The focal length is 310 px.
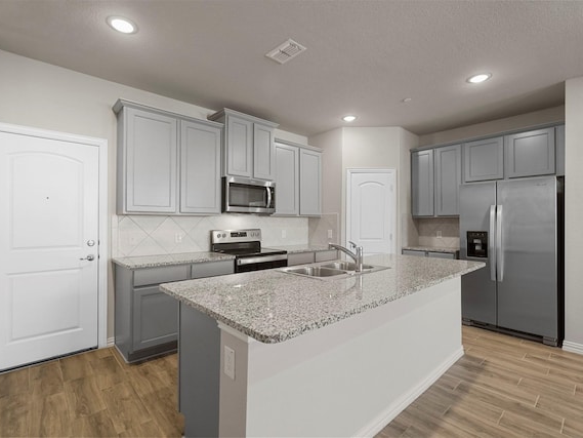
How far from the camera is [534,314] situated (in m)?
3.29

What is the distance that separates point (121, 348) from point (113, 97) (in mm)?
2409

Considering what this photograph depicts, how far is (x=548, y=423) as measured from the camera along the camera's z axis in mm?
1941

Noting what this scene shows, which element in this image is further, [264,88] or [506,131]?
[506,131]

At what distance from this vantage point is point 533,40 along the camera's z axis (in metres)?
2.37

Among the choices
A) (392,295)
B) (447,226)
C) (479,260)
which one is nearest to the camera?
(392,295)

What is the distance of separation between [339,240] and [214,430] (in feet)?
11.3

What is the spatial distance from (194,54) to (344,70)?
1.33 meters

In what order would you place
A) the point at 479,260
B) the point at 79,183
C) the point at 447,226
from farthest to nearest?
the point at 447,226
the point at 479,260
the point at 79,183

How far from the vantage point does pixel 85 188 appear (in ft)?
9.45

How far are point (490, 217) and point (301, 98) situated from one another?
2.54 m

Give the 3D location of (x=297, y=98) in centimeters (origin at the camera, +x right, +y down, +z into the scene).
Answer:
(7, -135, 349)

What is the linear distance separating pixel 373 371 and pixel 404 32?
2333 millimetres

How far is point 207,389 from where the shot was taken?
1.46 m

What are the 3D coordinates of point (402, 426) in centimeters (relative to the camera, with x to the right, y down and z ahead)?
(67, 126, 190)

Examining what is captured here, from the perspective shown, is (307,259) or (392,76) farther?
(307,259)

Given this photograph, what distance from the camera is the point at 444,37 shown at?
2.34 m

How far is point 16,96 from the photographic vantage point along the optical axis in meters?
2.57

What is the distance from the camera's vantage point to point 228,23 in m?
2.16

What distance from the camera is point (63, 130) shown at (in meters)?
2.78

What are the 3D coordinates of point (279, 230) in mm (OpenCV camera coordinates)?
(-183, 166, 4588)

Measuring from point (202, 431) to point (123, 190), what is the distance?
219 cm

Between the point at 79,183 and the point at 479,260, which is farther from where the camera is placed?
the point at 479,260
